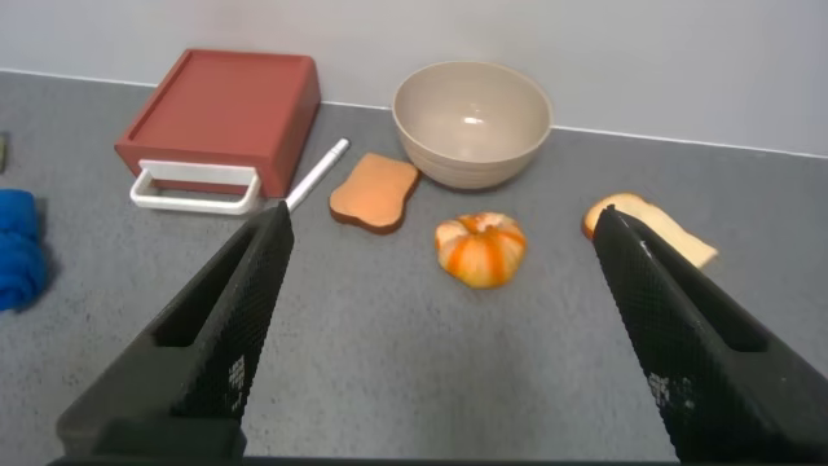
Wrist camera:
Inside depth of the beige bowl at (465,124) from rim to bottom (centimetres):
8.1
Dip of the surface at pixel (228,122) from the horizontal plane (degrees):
1
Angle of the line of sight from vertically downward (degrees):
36
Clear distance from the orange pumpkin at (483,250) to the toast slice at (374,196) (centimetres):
4.4
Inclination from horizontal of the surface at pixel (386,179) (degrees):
0
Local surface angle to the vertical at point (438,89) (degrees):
26
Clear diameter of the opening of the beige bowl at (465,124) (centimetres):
18.6
